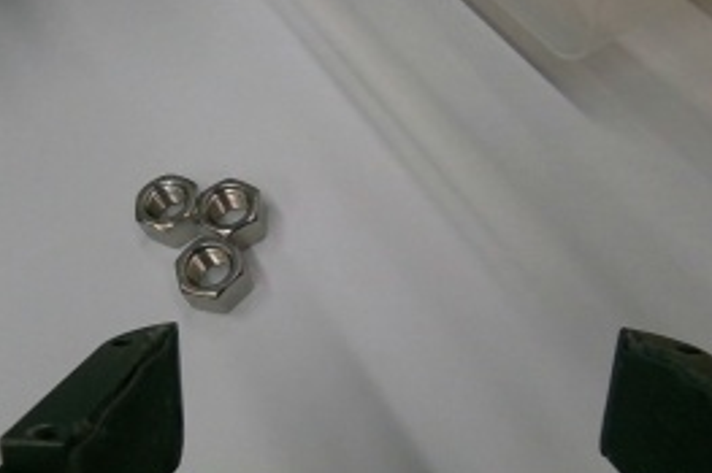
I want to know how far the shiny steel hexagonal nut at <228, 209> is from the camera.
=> 7.9 in
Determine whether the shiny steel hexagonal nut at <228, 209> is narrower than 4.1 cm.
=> yes
